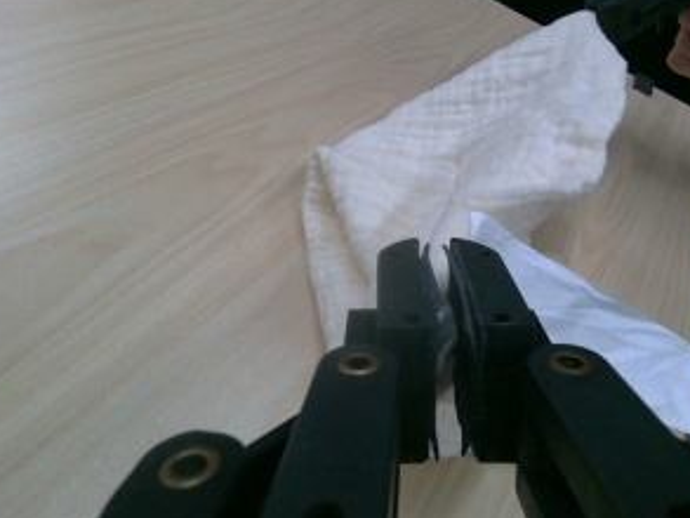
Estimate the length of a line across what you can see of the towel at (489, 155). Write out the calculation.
True size ≈ 15.7 cm
Endpoints: (309, 258), (624, 79)
Size in the image = √((624 - 309)² + (258 - 79)²) = 362 px
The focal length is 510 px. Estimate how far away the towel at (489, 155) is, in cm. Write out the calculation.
Distance = focal length · true size / size in the image = 510 · 15.7 / 362 = 22.1 cm
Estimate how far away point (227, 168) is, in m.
0.256
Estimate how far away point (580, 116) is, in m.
0.196
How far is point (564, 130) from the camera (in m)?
0.193
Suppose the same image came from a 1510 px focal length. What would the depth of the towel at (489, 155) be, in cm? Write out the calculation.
Distance = focal length · true size / size in the image = 1510 · 15.7 / 362 = 65.5 cm
